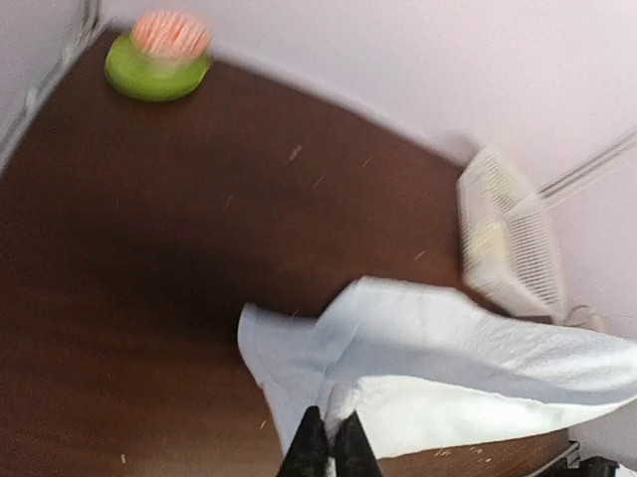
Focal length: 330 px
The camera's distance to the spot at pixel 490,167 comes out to sixty-eight centimetres.
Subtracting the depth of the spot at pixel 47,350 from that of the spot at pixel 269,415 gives nine centimetres.
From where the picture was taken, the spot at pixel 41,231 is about twenty-five centimetres away.
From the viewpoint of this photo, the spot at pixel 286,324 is thirty-six centimetres away.
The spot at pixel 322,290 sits forty-one centimetres from the camera.
